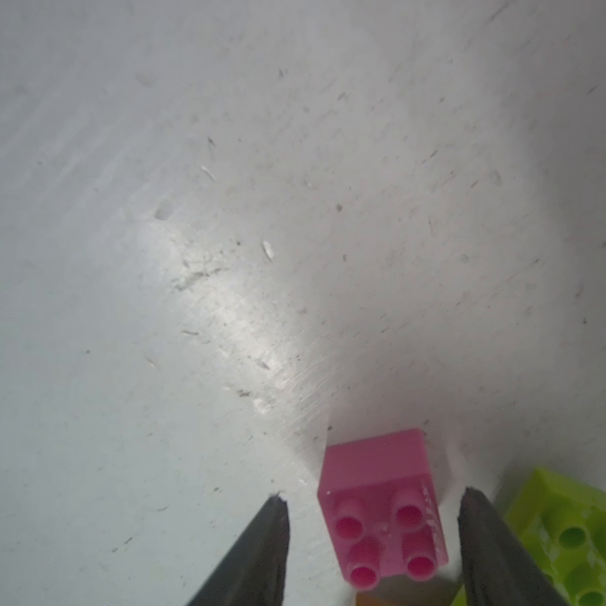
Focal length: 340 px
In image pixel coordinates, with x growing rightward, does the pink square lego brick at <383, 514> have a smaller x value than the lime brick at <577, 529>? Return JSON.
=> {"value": "yes"}
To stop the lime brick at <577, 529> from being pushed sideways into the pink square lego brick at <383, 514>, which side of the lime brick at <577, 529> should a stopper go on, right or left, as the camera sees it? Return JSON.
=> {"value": "left"}
